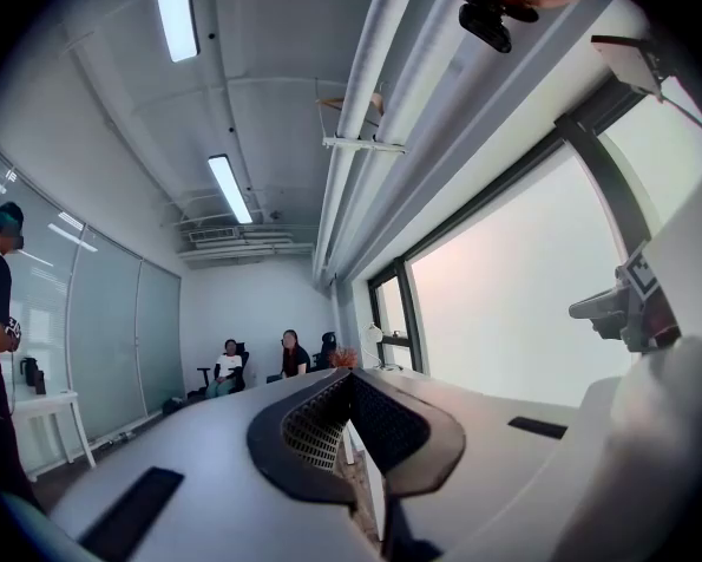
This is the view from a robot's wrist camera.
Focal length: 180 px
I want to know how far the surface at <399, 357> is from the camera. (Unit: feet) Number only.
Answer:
7.0
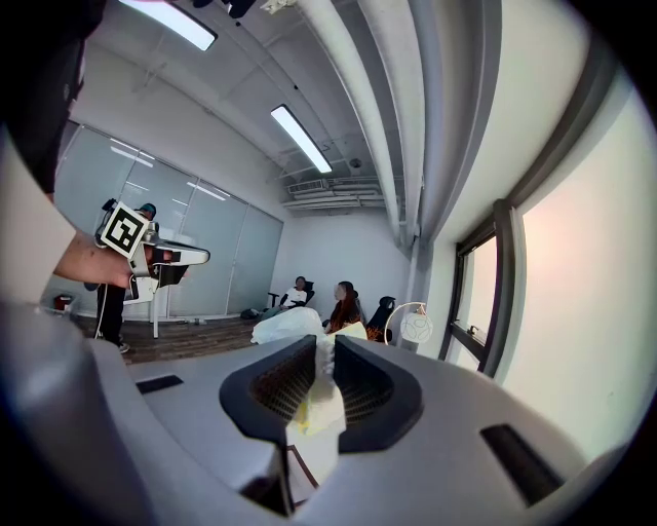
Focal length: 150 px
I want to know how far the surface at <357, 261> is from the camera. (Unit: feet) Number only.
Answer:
9.9
